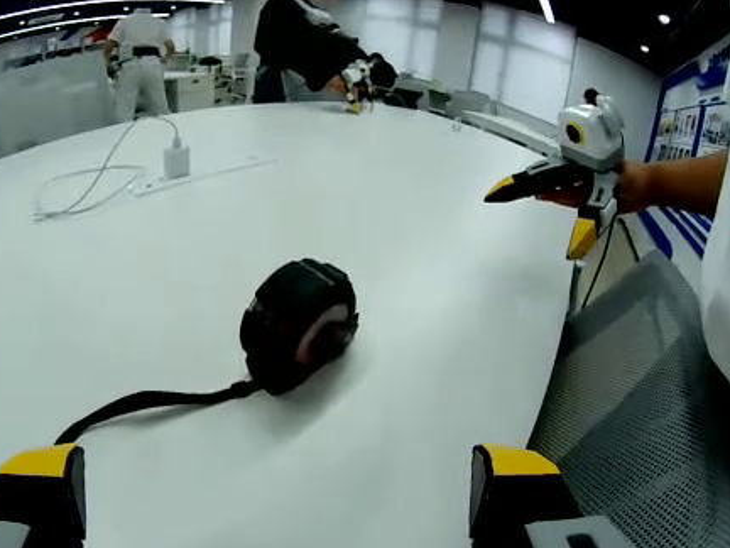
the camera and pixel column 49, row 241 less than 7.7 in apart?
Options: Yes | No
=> No
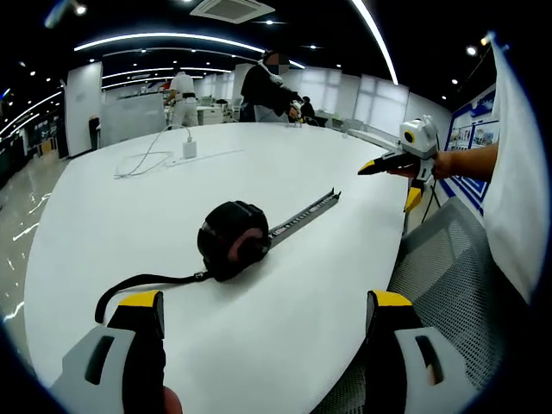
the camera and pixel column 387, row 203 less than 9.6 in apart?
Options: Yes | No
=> No
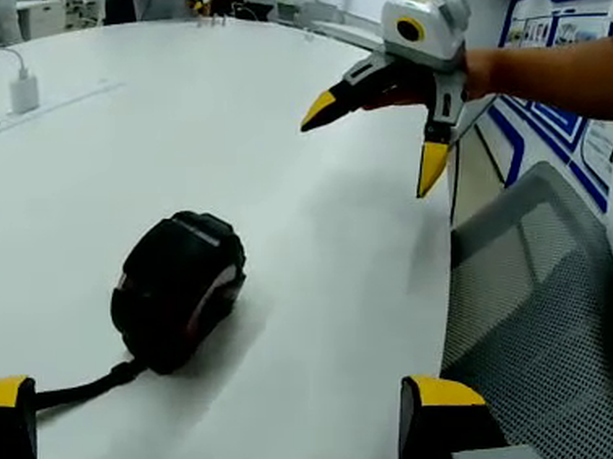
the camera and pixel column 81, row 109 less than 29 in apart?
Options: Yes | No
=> Yes
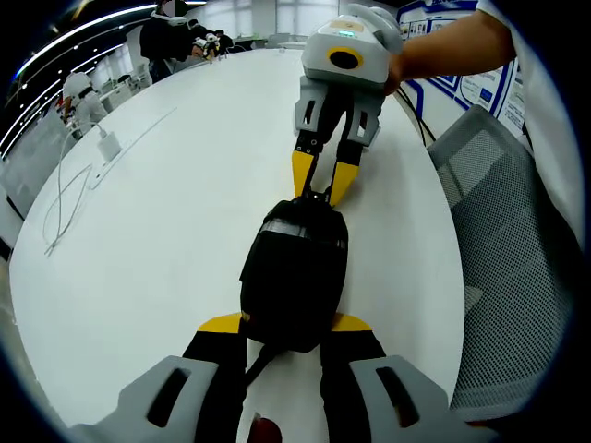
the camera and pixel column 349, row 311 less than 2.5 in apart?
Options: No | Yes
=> No
